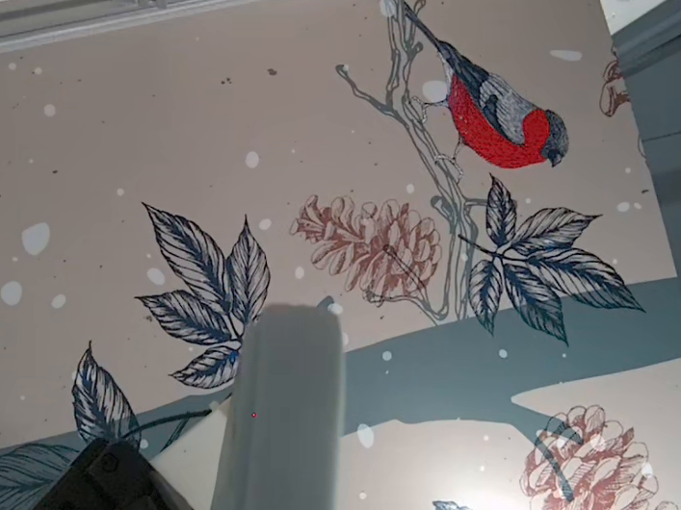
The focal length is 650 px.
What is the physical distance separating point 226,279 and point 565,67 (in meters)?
0.460

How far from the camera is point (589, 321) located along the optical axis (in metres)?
0.781

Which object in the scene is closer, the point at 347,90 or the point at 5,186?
the point at 5,186

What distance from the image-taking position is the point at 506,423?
29.88 inches

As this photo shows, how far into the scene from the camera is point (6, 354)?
66.4 centimetres

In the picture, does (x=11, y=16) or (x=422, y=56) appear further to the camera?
(x=422, y=56)

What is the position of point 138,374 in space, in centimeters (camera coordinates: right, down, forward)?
(-22.4, 12.2, 68.7)

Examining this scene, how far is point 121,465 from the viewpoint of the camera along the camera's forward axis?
0.259 meters

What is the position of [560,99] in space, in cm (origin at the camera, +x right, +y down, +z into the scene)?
(24.9, -16.9, 79.9)

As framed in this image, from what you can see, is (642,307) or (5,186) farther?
(642,307)

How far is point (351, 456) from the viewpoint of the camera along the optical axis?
2.379 ft

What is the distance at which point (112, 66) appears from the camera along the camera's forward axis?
27.82 inches

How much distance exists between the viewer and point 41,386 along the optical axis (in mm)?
669

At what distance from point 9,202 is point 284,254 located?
1.009 ft

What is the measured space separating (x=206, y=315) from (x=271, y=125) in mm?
213

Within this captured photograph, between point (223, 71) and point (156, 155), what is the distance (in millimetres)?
118

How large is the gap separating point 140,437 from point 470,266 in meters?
0.409

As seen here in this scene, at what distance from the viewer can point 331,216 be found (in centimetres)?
73.8

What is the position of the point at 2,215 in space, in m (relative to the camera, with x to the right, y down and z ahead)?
(-0.372, -0.041, 0.671)

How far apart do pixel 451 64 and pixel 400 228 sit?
0.191 m

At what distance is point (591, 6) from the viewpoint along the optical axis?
2.689 feet
